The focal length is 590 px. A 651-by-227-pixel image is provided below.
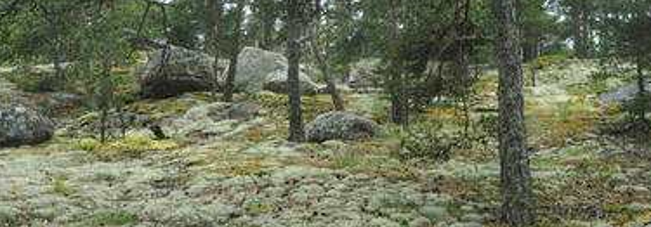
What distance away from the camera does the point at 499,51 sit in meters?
7.29

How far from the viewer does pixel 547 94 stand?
79.0 feet

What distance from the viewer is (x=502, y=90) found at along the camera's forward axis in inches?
290

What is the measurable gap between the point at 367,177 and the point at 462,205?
2.44 metres

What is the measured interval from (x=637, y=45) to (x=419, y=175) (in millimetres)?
7586

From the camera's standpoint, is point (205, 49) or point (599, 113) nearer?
point (599, 113)

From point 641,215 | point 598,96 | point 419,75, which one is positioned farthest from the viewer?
point 598,96

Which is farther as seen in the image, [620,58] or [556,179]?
[620,58]

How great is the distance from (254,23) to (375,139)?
492 inches

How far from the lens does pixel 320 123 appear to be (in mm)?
15982

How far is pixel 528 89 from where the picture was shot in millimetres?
25265

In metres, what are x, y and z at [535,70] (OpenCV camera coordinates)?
(10.94, -2.27, 30.12)

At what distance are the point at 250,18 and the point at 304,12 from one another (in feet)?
47.7

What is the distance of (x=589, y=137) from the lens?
1477 centimetres

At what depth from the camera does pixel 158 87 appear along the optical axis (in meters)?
23.9

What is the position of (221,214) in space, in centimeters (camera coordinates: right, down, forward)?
(-149, 145, 891)

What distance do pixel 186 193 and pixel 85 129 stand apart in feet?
35.7

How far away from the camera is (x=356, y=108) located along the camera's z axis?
20.9 metres

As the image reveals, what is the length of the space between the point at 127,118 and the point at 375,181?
1266cm

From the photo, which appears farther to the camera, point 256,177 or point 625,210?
point 256,177

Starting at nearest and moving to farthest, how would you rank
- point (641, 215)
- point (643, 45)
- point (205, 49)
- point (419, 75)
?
1. point (641, 215)
2. point (419, 75)
3. point (643, 45)
4. point (205, 49)

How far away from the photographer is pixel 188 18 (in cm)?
2408

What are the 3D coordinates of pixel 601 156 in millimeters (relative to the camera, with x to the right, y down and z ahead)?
(5912, 920, 12415)
